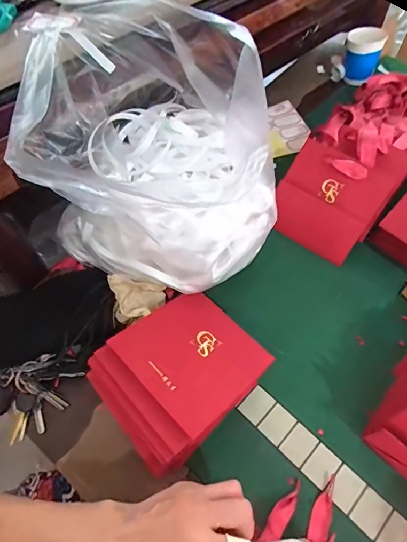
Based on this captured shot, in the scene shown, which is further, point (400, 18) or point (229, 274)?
point (400, 18)

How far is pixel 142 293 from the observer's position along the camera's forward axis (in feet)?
1.591

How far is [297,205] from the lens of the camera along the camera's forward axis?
549mm

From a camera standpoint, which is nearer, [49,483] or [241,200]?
[241,200]

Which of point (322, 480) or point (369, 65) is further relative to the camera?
point (369, 65)

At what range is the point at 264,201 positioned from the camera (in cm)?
43.1

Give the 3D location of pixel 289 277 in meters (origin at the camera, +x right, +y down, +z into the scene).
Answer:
(0.120, 0.010, 0.514)

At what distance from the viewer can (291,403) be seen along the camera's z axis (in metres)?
0.444

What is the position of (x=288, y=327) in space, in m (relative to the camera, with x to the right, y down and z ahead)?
(0.113, 0.076, 0.490)

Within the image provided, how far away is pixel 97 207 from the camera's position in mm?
338

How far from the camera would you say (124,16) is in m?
0.386

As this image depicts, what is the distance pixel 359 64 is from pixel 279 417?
2.244 ft

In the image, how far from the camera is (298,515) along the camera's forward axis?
0.379m

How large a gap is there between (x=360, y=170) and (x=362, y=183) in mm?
21

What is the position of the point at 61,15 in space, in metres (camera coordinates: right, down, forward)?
(-0.151, -0.273, 0.395)

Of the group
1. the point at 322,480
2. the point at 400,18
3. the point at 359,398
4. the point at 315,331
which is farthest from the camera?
the point at 400,18

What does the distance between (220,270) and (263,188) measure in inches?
4.15

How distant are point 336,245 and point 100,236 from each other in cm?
32.9

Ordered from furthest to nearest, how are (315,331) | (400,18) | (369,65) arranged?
(400,18) → (369,65) → (315,331)

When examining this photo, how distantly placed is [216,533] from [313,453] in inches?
6.72

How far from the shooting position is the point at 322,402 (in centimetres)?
44.4

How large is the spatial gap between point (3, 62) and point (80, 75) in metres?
0.085

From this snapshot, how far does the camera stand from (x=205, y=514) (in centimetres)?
29.4
